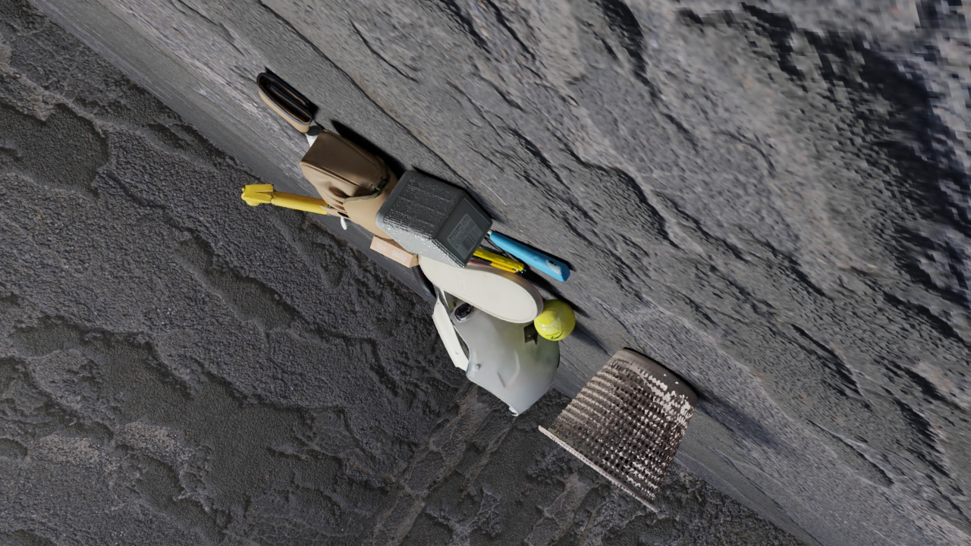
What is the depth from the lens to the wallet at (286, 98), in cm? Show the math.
Edge pixels: (257, 75), (313, 123)
Actual size parallel to the image plane: about 10.5 cm
Size in the image = sqrt((313 - 257)^2 + (123 - 75)^2) = 74 px
Focal length: about 700 px
Distance = focal length * actual size / size in the image = 700 * 10.5 / 74 = 99.3 cm
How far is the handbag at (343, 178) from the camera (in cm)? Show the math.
Edge pixels: (319, 132), (390, 238)
Actual size parallel to the image plane: about 18.8 cm
Size in the image = sqrt((390 - 319)^2 + (238 - 132)^2) = 128 px
Distance = focal length * actual size / size in the image = 700 * 18.8 / 128 = 102.8 cm
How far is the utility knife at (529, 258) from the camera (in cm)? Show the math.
Edge pixels: (488, 235), (569, 275)
Actual size parallel to the image plane: about 11.9 cm
Size in the image = sqrt((569 - 488)^2 + (275 - 235)^2) = 90 px
Distance = focal length * actual size / size in the image = 700 * 11.9 / 90 = 92.6 cm
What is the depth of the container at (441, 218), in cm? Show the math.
Edge pixels: (392, 190), (476, 249)
Actual size parallel to the image plane: about 13.3 cm
Size in the image = sqrt((476 - 392)^2 + (249 - 190)^2) = 103 px
Distance = focal length * actual size / size in the image = 700 * 13.3 / 103 = 90.4 cm
